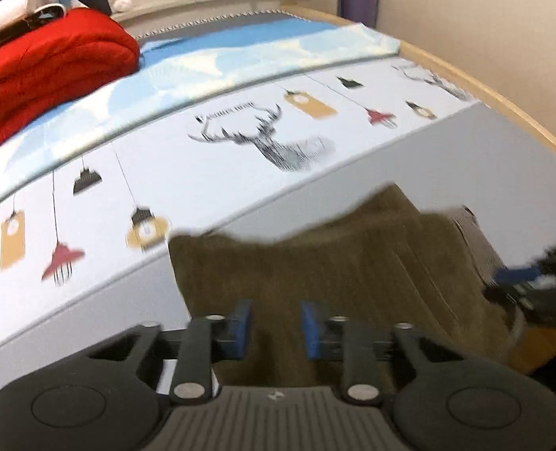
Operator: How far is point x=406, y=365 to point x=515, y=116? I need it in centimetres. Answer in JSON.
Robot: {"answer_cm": 88.6}
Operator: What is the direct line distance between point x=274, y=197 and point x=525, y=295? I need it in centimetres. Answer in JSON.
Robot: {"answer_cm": 33.4}
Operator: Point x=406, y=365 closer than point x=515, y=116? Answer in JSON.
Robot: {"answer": true}
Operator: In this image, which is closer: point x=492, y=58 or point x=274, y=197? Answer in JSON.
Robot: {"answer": "point x=274, y=197"}
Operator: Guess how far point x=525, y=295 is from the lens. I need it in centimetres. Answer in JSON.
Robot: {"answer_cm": 20.8}
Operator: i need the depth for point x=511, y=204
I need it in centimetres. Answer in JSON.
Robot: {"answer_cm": 41.2}
